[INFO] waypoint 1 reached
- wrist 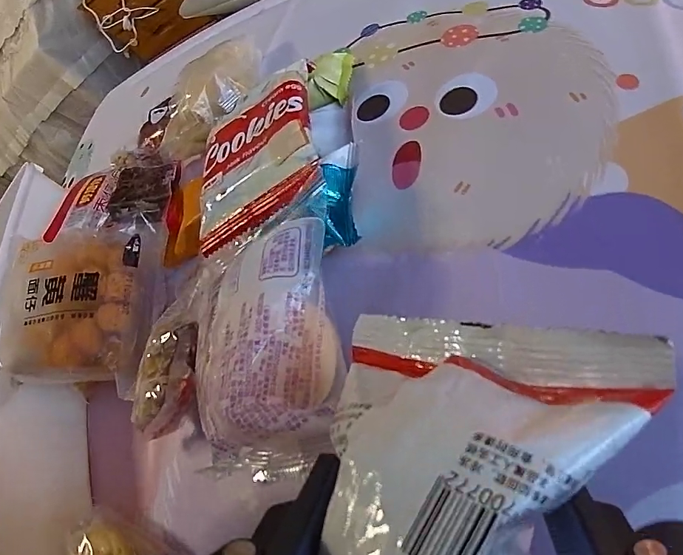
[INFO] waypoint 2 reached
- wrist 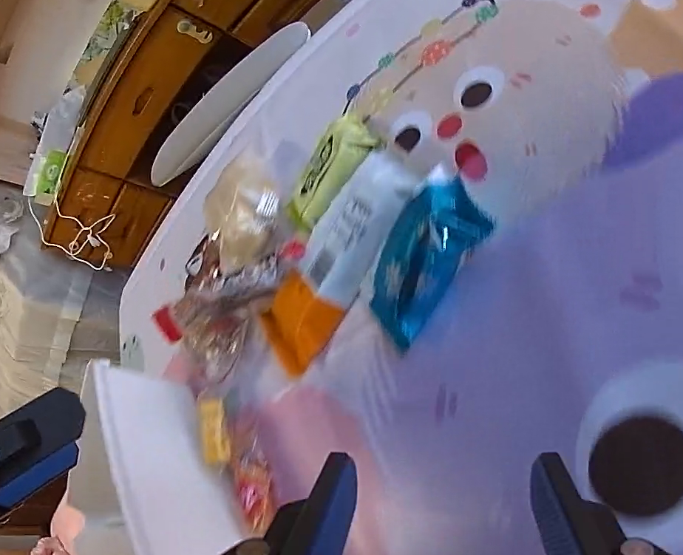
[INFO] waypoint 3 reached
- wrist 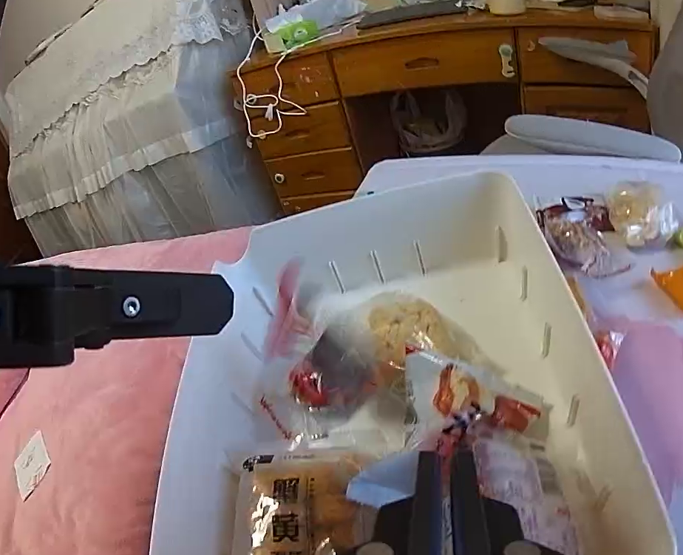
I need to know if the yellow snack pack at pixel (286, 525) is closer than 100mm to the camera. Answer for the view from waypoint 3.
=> nope
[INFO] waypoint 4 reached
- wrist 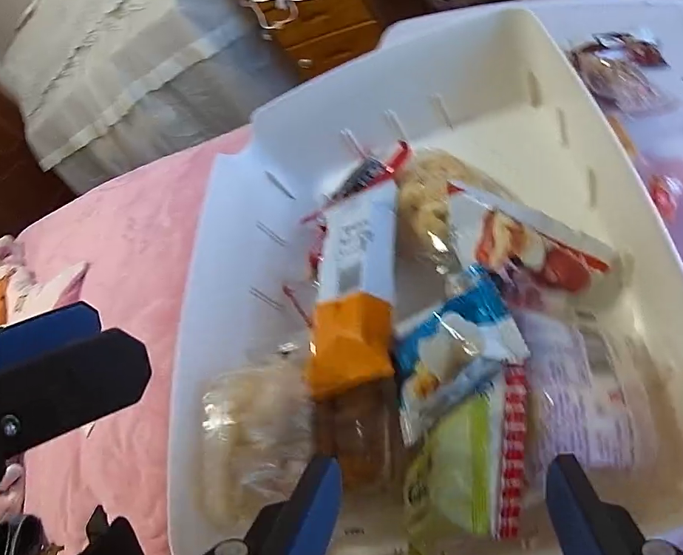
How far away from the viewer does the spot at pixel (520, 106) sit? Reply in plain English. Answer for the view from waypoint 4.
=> Its depth is about 318mm.
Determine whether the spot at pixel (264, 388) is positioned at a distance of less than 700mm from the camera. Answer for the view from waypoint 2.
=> yep
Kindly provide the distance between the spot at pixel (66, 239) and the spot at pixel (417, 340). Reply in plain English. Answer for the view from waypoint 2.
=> The distance is about 1344mm.
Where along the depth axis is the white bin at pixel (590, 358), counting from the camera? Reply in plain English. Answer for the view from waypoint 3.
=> Maybe 201mm.
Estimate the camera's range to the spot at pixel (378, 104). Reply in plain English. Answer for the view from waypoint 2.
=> Depth: 265mm.
